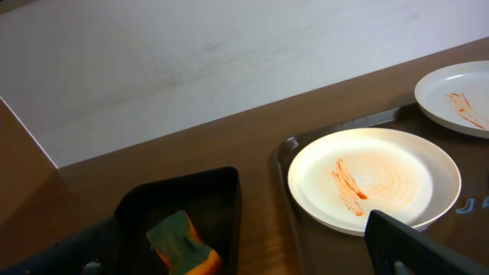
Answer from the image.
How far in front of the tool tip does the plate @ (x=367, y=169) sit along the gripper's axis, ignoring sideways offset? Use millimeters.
210 mm more.
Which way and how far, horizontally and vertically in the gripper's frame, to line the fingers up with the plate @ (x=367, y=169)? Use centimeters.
Move 16.5 cm right and 11.2 cm down.
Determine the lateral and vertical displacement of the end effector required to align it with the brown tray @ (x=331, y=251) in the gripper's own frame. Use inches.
Go 3.5 in right and 5.6 in down.
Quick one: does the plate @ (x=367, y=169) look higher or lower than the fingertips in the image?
The plate @ (x=367, y=169) is higher in the image.
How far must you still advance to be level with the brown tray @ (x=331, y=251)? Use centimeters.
Still 10.5 cm.
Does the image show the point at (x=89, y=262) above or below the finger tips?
The point at (x=89, y=262) appears below the finger tips in the image.
